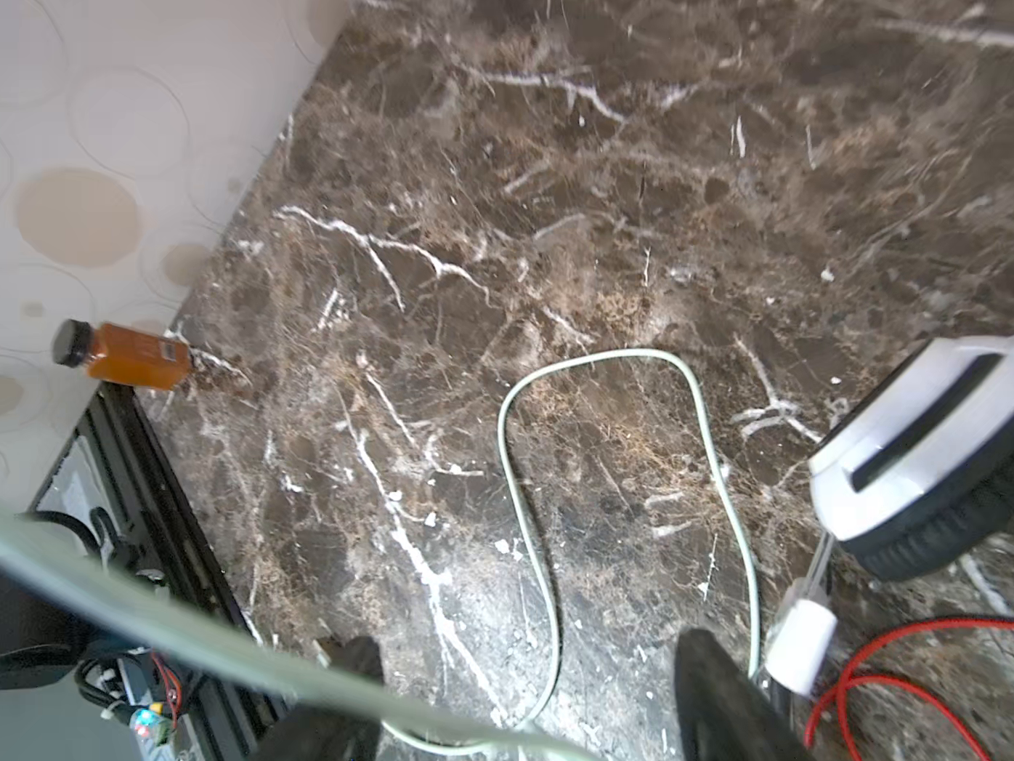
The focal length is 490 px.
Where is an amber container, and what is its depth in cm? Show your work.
Pixel: (126, 356)
Edge pixels: (115, 382), (129, 328)
Size in the image = √((129 − 115)² + (382 − 328)²) = 56 px
Physical size ≈ 5.3 cm
Depth = focal length × physical size / size in the image = 490 × 5.3 / 56 = 46.4 cm
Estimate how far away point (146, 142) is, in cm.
53.7
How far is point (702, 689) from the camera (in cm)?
8.1
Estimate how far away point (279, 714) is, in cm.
39.2
